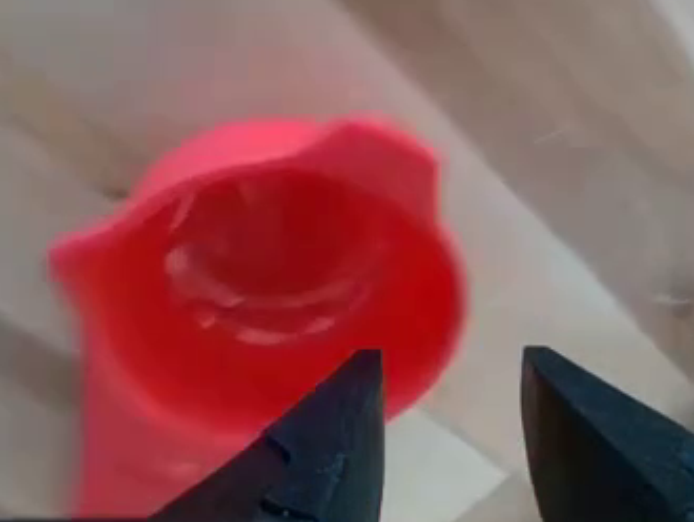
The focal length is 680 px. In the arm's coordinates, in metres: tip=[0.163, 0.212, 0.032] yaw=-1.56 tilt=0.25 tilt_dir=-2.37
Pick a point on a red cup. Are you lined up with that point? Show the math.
Red cup: at (268, 264)
Where the gripper would land: (440, 317)
Gap right in the image ~ -0.030 m
Gap up in the image ~ 0.002 m
Image right, in the arm's axes = (cos(yaw), sin(yaw)) = (cos(-1.56), sin(-1.56)) = (0.011, -1.000)
Image up, in the arm's axes = (-sin(yaw), cos(yaw)) = (1.000, 0.011)
Move = gap right * image right + gap up * image up = -0.030 * (0.011, -1.000) + 0.002 * (1.000, 0.011) = (0.002, 0.030) m
Goal = tip + move = (0.163, 0.212) + (0.002, 0.030) = (0.165, 0.242) m
Length of the move = sqrt(0.002**2 + 0.030**2) = 0.030 m
Lined up (within 0.02 m)? 0.030 >= 0.02, so no
